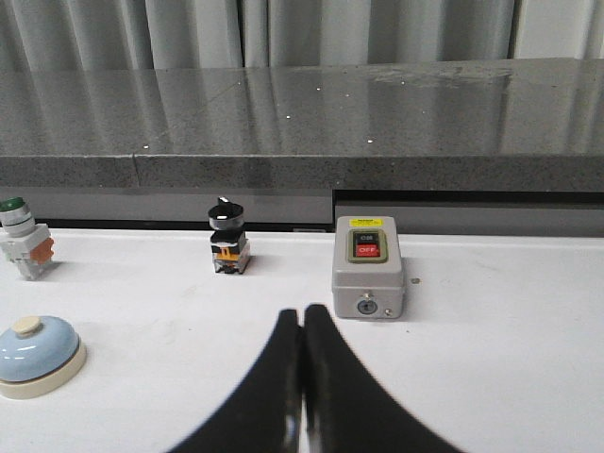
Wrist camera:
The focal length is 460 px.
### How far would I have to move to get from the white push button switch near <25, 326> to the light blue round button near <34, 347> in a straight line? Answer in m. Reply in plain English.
The vector from the white push button switch near <25, 326> to the light blue round button near <34, 347> has a length of 0.018 m.

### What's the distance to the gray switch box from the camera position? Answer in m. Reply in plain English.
The camera sees the gray switch box at a depth of 0.373 m.

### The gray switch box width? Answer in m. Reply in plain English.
The width of the gray switch box is 0.054 m.

